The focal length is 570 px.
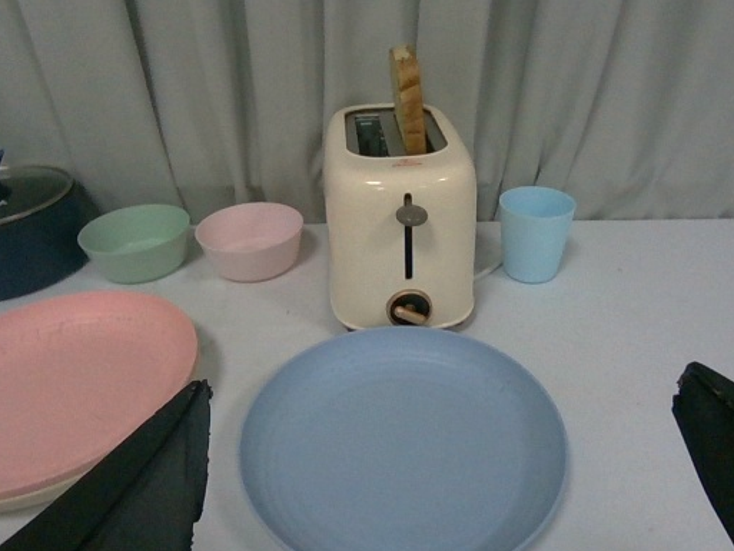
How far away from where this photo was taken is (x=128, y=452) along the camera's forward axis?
8.3 centimetres

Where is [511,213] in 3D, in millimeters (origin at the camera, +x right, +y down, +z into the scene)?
(144, -61, 565)

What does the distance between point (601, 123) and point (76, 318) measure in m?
0.585

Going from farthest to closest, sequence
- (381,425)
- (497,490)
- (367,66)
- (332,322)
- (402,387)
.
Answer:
(367,66), (332,322), (402,387), (381,425), (497,490)

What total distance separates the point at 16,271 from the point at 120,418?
26.0 centimetres

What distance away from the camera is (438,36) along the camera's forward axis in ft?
1.880

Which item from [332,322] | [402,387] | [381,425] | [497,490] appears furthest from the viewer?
[332,322]

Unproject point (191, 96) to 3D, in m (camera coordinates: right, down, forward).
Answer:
(-0.198, -0.202, 0.636)

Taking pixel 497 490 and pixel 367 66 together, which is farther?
pixel 367 66

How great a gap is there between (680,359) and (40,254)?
642mm

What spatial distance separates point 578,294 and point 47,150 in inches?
24.62

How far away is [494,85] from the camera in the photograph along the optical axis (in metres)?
0.609

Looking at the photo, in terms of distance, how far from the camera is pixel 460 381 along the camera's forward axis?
18.45 inches

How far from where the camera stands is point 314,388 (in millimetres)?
461

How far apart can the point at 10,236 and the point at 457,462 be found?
0.492 metres

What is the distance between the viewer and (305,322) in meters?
0.562

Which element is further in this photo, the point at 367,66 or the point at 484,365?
the point at 367,66

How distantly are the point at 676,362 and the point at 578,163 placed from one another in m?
0.267

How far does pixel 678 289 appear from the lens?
587 millimetres

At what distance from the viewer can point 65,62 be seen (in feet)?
1.957

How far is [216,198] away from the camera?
714 mm

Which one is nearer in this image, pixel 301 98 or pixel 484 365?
pixel 484 365

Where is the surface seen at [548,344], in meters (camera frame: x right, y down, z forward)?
(0.166, 0.063, 0.520)
